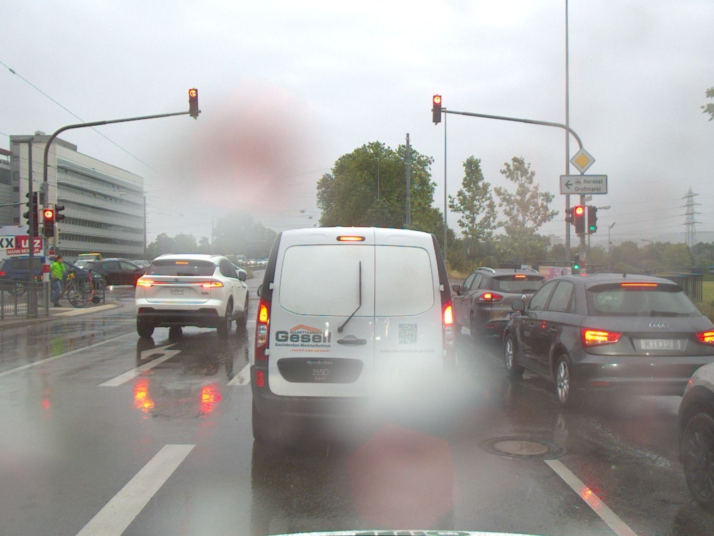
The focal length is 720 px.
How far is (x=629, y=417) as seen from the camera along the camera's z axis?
708cm

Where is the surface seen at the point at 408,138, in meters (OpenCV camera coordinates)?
(4.80, -11.54, 67.07)

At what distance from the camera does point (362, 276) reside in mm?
5777

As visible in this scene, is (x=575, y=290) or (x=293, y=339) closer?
(x=293, y=339)

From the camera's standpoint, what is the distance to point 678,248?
72.9ft

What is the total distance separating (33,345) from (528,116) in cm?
1607

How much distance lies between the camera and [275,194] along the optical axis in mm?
5832

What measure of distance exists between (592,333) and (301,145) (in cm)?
360

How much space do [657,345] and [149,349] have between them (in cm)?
1008

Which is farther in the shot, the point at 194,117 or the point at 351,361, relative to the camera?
the point at 194,117

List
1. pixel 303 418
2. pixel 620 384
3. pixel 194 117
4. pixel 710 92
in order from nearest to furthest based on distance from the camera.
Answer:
1. pixel 303 418
2. pixel 620 384
3. pixel 710 92
4. pixel 194 117

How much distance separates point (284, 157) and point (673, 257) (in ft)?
64.4

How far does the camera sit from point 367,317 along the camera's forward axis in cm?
576

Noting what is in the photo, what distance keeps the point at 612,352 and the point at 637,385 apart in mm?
383

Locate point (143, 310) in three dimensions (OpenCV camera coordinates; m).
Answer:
(-4.17, 0.79, 14.23)

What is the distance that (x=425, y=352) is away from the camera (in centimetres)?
577

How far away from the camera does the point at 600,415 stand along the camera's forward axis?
7.27 m

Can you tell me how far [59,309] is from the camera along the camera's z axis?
2273cm

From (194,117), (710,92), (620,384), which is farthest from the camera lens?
(194,117)

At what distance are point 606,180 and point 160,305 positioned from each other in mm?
15143

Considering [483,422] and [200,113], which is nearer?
[483,422]

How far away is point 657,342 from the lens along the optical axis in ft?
23.8

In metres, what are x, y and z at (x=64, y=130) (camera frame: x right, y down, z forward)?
(-9.22, -4.14, 22.94)
